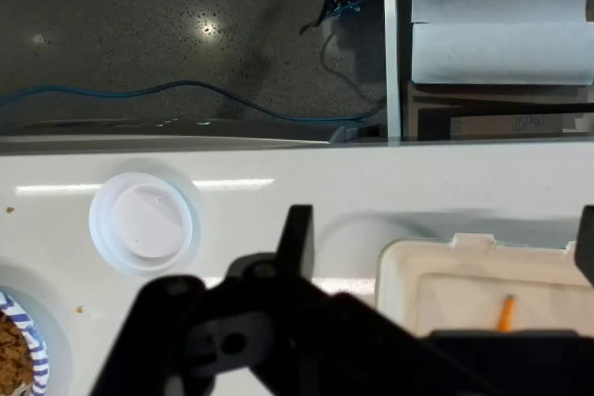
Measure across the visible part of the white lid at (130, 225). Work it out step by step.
Actual span ≈ 9.6 cm
Endpoints: (91, 236), (193, 209)
Apparent span = √((193 - 91)² + (236 - 209)²) = 106 px
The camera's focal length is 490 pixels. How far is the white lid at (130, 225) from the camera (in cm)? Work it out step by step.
Distance = focal length × actual span / apparent span = 490 × 9.6 / 106 = 44.4 cm
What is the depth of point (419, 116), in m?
0.683
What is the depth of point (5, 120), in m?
1.480
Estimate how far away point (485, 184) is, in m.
0.400
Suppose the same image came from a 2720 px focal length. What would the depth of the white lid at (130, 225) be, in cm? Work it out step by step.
Distance = focal length × actual span / apparent span = 2720 × 9.6 / 106 = 246.3 cm
